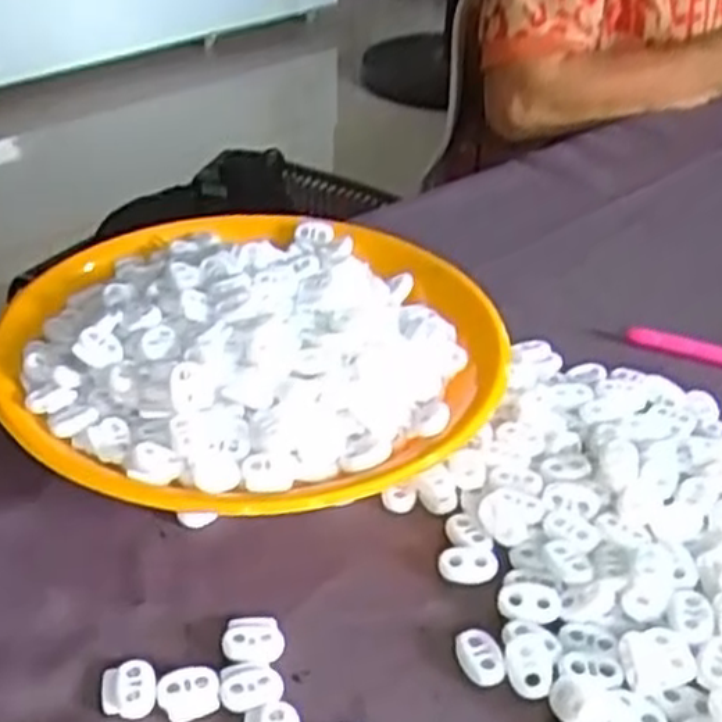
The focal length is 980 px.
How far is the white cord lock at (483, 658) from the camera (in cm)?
35.7
